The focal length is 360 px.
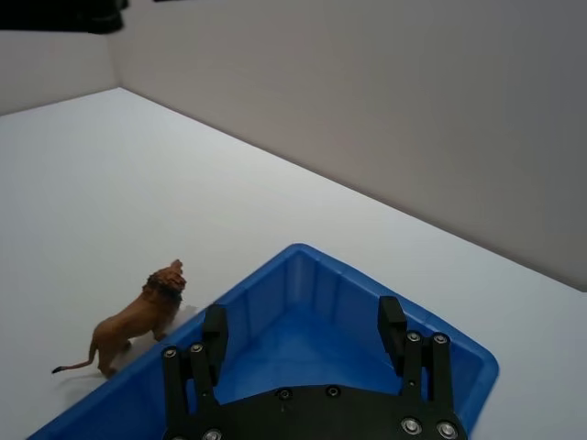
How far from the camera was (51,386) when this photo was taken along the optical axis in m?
0.29

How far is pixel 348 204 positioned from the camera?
48.8 centimetres

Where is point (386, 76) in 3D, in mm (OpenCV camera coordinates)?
(111, -168, 420)

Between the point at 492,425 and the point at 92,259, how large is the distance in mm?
417

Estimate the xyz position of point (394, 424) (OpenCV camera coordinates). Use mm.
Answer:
(29, 58, 101)

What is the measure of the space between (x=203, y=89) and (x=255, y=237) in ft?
1.15

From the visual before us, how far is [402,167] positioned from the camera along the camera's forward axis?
0.46 meters

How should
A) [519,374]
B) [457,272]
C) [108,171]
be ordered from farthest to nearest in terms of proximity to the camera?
[108,171]
[457,272]
[519,374]

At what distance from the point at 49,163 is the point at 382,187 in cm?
50.7

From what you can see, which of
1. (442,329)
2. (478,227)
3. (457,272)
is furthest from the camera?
(478,227)

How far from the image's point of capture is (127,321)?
28.0 centimetres

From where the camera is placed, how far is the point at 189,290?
376mm

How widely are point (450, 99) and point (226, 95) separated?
37.3cm

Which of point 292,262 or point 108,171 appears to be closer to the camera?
point 292,262

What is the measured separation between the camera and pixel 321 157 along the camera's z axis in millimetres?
541

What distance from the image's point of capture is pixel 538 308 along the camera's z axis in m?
0.36

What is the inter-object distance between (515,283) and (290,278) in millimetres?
250

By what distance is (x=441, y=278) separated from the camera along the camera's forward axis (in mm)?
389

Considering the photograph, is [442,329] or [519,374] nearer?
[442,329]

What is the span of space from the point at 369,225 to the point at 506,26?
245 millimetres

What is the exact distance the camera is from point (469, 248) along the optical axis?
0.43 meters

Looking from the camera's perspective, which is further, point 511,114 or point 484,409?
point 511,114

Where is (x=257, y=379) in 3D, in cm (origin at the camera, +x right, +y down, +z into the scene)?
(-2.8, 13.0, 29.3)
